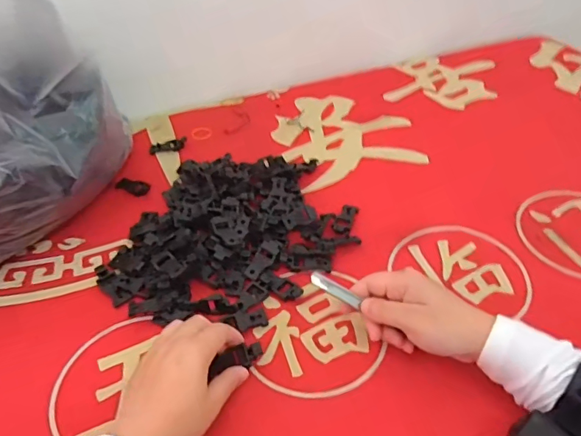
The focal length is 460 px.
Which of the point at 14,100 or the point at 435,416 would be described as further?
the point at 14,100

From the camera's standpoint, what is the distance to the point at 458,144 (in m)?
0.662

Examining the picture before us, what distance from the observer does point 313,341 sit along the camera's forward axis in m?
0.438

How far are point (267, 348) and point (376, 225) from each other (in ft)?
0.660

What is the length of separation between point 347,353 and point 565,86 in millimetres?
649

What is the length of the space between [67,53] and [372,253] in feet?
1.244

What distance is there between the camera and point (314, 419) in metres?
0.386

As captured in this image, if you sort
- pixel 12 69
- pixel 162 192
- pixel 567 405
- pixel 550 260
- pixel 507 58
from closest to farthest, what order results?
1. pixel 567 405
2. pixel 12 69
3. pixel 550 260
4. pixel 162 192
5. pixel 507 58

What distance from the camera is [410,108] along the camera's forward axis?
746 mm

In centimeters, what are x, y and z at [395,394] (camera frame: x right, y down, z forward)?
(8.7, 14.6, 38.3)

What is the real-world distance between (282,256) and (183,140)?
0.287 metres

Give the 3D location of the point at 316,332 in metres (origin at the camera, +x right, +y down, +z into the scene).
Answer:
(0.025, 0.110, 0.445)

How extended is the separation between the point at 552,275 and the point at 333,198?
0.257 metres

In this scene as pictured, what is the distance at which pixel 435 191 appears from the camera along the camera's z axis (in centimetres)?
58.8

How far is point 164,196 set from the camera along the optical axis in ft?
1.939

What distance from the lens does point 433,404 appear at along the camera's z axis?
14.58 inches

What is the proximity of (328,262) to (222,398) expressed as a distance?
19.0 centimetres

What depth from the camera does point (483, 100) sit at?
0.757 m

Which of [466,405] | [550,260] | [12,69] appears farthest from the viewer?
[550,260]

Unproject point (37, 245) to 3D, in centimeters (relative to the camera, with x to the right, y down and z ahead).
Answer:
(-29.8, 3.2, 54.7)

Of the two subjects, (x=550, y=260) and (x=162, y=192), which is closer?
(x=550, y=260)

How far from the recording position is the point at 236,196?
1.852 feet

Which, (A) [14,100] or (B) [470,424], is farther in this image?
(A) [14,100]
